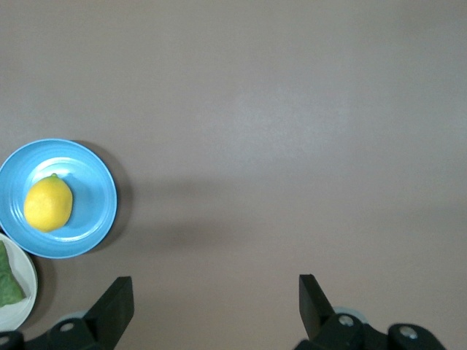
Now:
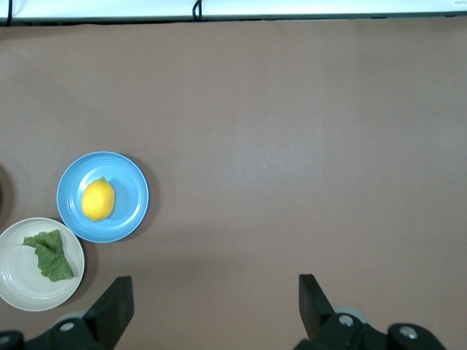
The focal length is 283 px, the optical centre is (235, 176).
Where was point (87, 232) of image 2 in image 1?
[40, 244]
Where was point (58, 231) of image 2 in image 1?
[1, 242]
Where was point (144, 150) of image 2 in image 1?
[109, 136]
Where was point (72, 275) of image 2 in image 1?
[23, 296]
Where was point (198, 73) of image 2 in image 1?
[180, 28]
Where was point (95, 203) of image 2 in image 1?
[43, 209]
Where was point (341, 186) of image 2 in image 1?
[367, 182]
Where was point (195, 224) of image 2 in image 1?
[180, 232]
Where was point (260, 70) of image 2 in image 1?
[265, 24]
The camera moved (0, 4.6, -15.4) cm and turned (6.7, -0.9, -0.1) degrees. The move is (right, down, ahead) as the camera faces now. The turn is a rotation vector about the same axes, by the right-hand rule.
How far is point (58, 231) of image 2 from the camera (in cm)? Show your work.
Same point in image 1: (1, 242)
Lens distortion: small
Without the rotation = (1, 242) rotated by (-6.7, 0.9, 0.1) degrees = (0, 276)
Shift in x = 0 - 58 = -58 px
Pixels from centre = 0 - 235 = -235 px
Depth = (focal length * move right - pixels from centre * move ahead) / shift = (283 * 0 - (-235) * (-15.4)) / (-58) = (0 - 3619) / (-58) = -3619 / (-58) = 62.4 cm
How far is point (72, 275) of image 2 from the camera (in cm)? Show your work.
Same point in image 1: (23, 296)
Lens distortion: small
Without the rotation = (23, 296) rotated by (-6.7, 0.9, 0.1) degrees = (17, 335)
Shift in y = 335 - 275 = 60 px
Pixels from centre = 335 - 176 = 159 px
Depth = (focal length * move down - pixels from centre * move ahead) / shift = (283 * 4.6 - 159 * (-15.4)) / 60 = (1301.8 - (-2448.6)) / 60 = 3750.4 / 60 = 62.5 cm
